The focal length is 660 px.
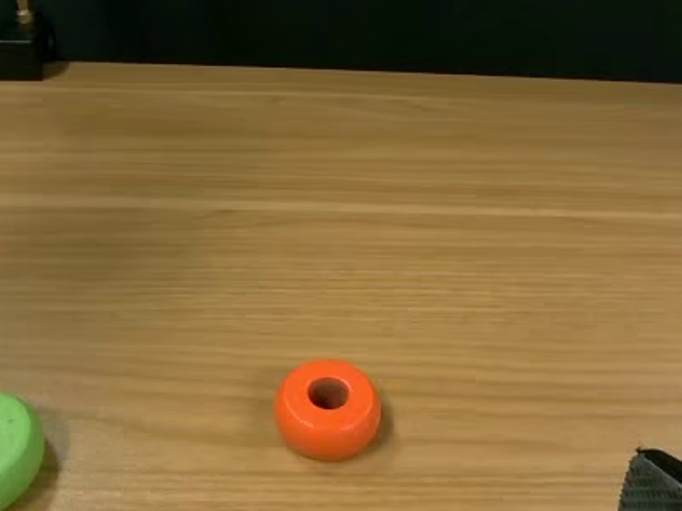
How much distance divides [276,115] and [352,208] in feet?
0.467

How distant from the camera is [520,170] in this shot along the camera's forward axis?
47.7 cm

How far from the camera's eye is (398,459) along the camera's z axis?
272 mm

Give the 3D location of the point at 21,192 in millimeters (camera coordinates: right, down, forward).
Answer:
(-205, -41, 409)

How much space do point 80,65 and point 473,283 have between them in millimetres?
419

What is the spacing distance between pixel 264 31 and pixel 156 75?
165 mm

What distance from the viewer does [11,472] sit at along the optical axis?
0.231m

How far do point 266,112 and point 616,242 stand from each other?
0.277 m

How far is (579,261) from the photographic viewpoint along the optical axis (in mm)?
393

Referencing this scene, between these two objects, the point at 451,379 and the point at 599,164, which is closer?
the point at 451,379

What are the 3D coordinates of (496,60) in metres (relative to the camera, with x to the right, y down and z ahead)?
(0.165, -0.208, 0.704)

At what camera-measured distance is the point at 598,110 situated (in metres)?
0.570

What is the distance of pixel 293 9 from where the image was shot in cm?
67.9

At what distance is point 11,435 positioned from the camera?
9.47 inches

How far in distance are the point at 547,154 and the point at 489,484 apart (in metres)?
0.302

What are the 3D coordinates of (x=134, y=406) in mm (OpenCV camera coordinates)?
(-90, 66, 282)

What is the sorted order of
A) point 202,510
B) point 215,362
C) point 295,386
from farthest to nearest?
point 215,362 > point 295,386 > point 202,510

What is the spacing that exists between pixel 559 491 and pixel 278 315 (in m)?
0.151

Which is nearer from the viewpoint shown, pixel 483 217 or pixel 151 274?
pixel 151 274

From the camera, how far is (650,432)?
11.59 inches

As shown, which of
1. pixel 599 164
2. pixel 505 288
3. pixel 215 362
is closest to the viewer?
pixel 215 362

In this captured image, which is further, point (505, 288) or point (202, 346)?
point (505, 288)

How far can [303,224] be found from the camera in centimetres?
40.3
